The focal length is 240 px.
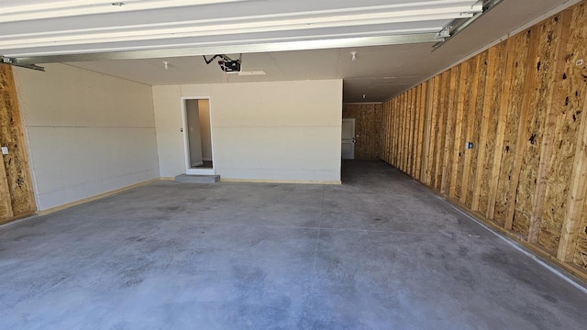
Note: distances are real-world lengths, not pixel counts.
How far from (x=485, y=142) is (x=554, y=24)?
1.59 metres

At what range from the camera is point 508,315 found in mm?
1779

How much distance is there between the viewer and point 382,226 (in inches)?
135

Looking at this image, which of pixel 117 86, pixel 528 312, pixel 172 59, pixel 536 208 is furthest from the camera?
pixel 117 86

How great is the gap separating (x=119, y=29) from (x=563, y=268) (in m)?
4.80

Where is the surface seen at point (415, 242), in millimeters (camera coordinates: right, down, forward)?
(1496, 954, 2949)

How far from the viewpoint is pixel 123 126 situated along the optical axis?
18.7ft

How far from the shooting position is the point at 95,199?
196 inches

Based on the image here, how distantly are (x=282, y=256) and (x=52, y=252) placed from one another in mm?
2672

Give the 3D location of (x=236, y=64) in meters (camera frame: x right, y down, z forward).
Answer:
(-0.96, -1.68, 4.00)

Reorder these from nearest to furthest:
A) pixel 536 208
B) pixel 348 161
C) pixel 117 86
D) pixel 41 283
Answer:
1. pixel 41 283
2. pixel 536 208
3. pixel 117 86
4. pixel 348 161

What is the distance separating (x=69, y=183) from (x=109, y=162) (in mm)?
935

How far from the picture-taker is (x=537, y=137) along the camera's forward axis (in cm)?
273

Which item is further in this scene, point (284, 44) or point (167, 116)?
point (167, 116)

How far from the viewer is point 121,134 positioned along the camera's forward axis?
5.65m

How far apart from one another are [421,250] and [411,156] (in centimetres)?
496

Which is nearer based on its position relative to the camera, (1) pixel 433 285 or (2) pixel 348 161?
(1) pixel 433 285

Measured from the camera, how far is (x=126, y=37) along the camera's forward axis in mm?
2312

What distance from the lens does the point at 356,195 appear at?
5.13m

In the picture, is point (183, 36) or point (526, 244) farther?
point (526, 244)

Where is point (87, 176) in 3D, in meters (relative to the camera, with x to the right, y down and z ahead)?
(-4.20, 0.23, 4.89)

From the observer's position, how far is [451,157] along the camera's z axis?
4.70 metres

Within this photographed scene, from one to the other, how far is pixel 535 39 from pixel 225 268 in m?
4.30
